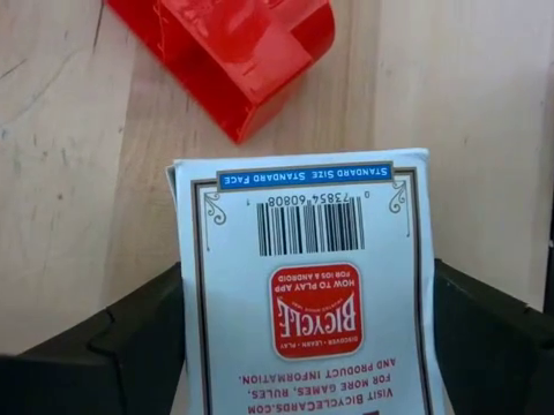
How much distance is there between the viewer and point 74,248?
0.094m

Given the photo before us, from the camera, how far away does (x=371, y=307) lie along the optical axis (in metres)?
0.087

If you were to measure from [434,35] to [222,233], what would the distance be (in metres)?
0.085

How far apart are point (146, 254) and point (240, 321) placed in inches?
1.29

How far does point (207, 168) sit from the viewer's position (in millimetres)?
84

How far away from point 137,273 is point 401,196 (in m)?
0.069

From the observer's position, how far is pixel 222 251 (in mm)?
83

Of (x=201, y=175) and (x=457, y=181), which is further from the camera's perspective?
(x=457, y=181)

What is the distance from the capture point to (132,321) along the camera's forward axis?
0.069 m

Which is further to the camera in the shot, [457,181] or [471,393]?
[457,181]

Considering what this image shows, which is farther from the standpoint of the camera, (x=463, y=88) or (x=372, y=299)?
(x=463, y=88)

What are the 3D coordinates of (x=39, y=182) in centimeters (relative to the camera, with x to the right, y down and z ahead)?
(-6.0, -0.6, 9.3)

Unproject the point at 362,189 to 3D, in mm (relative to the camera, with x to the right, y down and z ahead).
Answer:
(20, -4, 87)

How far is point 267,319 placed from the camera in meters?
0.083

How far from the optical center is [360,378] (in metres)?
0.086

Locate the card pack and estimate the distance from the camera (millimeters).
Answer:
(311, 288), 85 millimeters

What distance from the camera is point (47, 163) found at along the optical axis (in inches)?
3.67

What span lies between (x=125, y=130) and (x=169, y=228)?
2.8cm
